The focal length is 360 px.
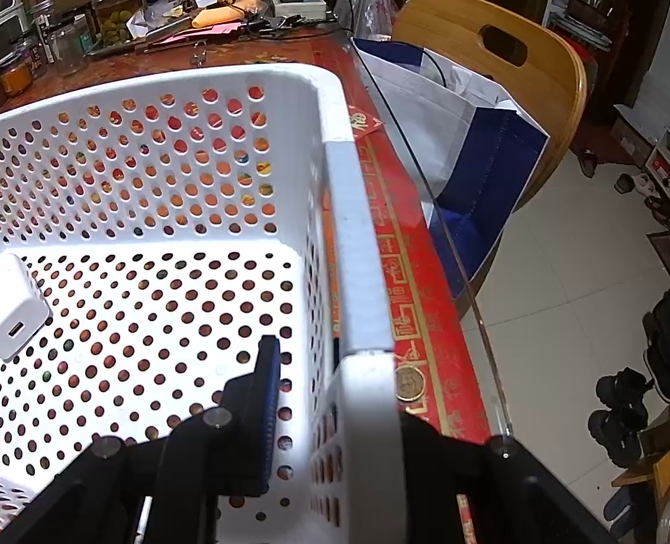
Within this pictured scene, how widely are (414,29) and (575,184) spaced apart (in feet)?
5.25

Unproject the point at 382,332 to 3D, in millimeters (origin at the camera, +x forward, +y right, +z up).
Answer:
(81, 11, -14)

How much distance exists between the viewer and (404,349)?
21.2cm

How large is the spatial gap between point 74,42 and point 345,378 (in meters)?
0.70

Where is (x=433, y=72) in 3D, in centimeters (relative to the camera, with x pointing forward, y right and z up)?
(55.0, 17.9, 34.3)

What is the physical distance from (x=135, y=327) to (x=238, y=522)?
128 millimetres

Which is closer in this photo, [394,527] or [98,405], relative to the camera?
[394,527]

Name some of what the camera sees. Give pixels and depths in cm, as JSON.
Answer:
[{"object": "white charger", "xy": [6, 314], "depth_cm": 15.6}]

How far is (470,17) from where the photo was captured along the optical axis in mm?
472

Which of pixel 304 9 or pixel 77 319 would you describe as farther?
pixel 304 9

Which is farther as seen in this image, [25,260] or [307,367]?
[25,260]

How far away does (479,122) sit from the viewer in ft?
1.37

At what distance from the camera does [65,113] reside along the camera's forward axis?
148 millimetres

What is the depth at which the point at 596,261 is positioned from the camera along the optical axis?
1.33 metres

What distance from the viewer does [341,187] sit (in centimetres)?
10.4

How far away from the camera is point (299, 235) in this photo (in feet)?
0.73

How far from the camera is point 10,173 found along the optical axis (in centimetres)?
16.5

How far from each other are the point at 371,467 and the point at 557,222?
172.2 centimetres
